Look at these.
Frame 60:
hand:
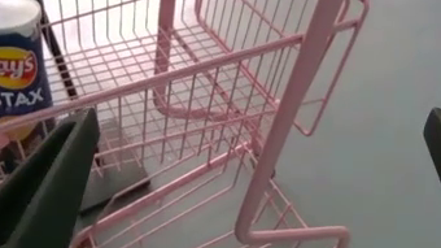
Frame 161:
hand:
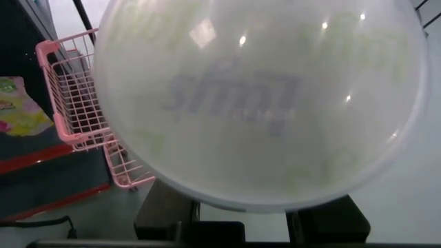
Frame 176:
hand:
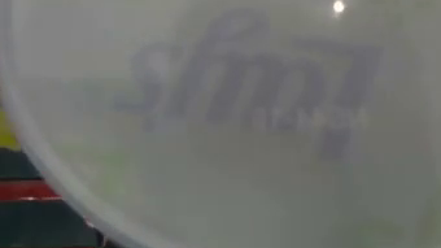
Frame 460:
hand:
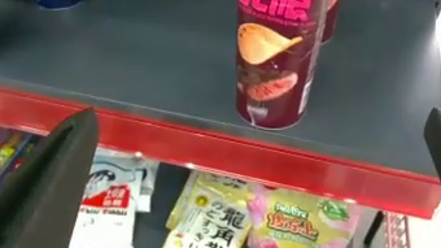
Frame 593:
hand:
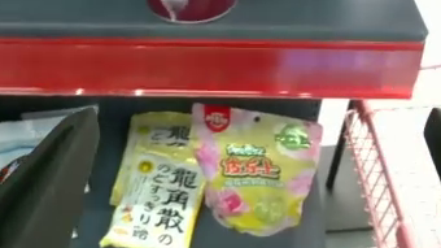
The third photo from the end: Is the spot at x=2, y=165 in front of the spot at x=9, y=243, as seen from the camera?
yes
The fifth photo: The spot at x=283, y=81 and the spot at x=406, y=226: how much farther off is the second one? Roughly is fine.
0.12 metres
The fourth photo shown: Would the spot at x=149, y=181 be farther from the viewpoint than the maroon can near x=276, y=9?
yes
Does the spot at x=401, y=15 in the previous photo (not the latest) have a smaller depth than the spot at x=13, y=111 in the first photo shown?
no
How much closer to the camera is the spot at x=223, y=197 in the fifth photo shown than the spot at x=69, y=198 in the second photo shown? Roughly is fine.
0.41 metres
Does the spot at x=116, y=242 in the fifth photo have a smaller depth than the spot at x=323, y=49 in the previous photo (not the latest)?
no
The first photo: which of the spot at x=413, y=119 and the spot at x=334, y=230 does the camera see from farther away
the spot at x=413, y=119
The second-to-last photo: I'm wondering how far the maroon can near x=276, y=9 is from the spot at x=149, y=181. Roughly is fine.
0.58 metres
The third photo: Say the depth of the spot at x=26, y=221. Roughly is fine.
1.06 metres
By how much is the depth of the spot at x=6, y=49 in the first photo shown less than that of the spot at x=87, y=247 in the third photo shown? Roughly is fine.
0.66 metres
